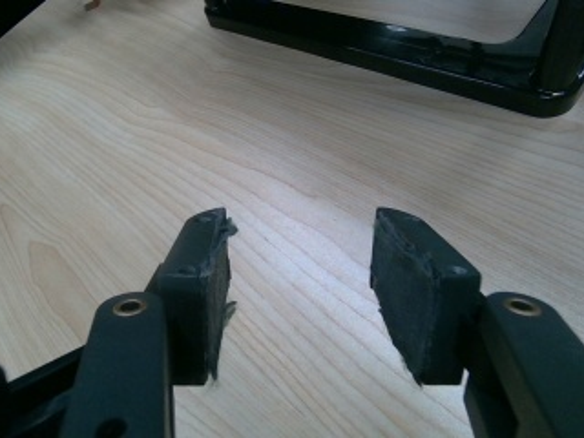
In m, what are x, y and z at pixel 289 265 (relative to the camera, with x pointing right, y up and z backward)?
(-0.002, -0.023, -0.197)

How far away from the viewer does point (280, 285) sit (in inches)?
7.57

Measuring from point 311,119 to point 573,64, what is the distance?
0.421ft

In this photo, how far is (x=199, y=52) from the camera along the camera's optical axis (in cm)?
31.1

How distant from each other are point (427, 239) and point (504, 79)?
160mm

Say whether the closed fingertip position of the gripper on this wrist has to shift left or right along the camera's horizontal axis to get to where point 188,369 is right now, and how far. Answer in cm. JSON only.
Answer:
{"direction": "left", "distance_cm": 2.2}

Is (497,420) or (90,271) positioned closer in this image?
(497,420)

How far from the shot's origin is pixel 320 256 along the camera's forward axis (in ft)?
0.638

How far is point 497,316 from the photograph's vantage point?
6.7cm

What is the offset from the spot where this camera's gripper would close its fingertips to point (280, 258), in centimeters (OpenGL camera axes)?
(-0.8, -1.3, -8.7)

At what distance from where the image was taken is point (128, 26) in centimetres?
36.7

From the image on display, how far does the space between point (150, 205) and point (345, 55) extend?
155 millimetres

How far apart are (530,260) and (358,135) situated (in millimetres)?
105

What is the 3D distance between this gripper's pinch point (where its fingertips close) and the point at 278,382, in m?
0.086

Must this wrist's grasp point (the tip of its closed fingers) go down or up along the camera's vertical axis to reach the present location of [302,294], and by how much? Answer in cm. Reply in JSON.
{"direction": "down", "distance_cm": 2.9}

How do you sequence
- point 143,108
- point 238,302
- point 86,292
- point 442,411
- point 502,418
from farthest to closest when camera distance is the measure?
point 143,108, point 86,292, point 238,302, point 442,411, point 502,418

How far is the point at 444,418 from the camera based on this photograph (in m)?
0.148

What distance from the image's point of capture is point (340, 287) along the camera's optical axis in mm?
184

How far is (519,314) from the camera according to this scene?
0.222 ft

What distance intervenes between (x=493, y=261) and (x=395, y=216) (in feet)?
0.317

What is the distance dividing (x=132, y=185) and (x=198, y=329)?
0.207m

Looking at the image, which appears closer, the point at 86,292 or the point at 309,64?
the point at 86,292

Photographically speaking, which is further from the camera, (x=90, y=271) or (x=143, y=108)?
(x=143, y=108)

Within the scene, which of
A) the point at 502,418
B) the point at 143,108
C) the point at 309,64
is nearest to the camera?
the point at 502,418

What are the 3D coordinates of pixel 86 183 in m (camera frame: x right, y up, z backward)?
(-0.144, 0.025, -0.270)

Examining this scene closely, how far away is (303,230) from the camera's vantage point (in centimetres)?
20.4

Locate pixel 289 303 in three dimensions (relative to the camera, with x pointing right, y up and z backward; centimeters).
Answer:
(-0.1, -4.0, -18.7)
